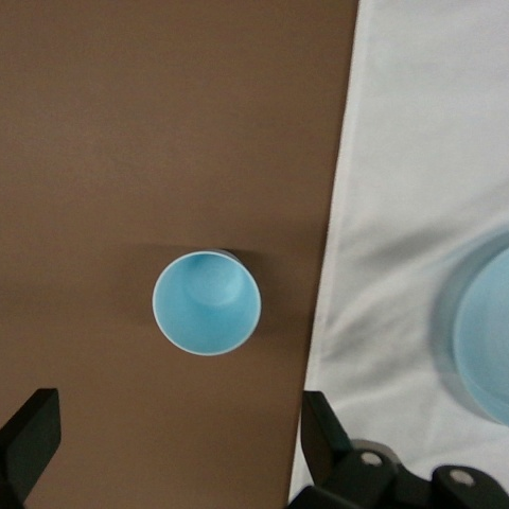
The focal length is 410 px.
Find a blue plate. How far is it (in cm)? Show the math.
Position in the image: (497, 320)
Endpoints: (497, 255), (497, 420)
Size in the image = 420 - 255 = 165 px
Actual size ≈ 14.9 cm
Distance = focal length × actual size / size in the image = 410 × 14.9 / 165 = 37.0 cm
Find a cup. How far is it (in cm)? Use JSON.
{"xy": [206, 294], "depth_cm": 37.3}
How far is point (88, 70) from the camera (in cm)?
34.9
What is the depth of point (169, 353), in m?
0.387
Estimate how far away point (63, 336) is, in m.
0.392
